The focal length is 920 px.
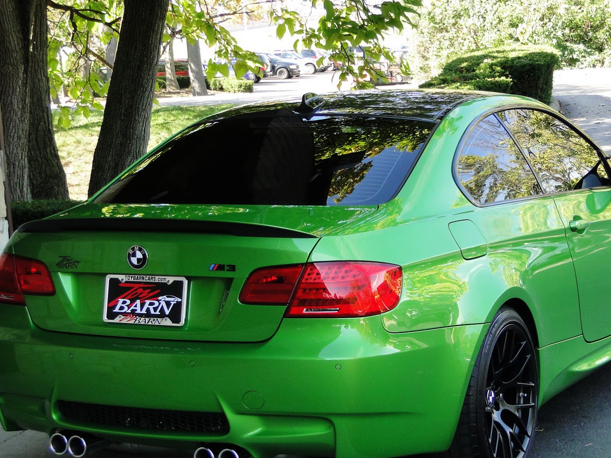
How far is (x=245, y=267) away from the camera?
3.12 meters

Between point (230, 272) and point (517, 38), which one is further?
point (517, 38)

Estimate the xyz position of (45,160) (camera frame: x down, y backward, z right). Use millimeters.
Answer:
(-777, -10483, -2934)

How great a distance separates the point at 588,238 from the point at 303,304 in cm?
193

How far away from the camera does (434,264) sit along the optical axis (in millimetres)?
3337

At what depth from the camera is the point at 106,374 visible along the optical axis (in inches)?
128

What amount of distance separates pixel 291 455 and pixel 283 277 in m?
0.84

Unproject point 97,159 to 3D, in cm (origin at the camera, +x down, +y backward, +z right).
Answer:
(-73, -976, -219)

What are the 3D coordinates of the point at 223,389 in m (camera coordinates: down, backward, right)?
(0.54, -3.13, -0.28)

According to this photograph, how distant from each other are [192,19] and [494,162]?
9268 millimetres

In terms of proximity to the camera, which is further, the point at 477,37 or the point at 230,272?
the point at 477,37

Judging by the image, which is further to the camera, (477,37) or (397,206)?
(477,37)

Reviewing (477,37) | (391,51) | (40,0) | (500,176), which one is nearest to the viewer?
(500,176)

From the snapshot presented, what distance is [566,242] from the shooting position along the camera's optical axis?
13.8ft

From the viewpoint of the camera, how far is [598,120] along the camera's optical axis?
1841 cm

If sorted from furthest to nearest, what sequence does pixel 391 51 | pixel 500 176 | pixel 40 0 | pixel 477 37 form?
1. pixel 477 37
2. pixel 391 51
3. pixel 40 0
4. pixel 500 176

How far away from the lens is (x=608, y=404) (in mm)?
4734

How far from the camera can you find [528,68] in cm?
1663

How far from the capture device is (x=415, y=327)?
319 cm

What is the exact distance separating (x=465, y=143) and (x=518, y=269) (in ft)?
1.95

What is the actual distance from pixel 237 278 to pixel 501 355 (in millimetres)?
1203

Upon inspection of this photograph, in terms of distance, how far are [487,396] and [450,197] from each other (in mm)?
796

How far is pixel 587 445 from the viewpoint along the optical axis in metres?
4.17
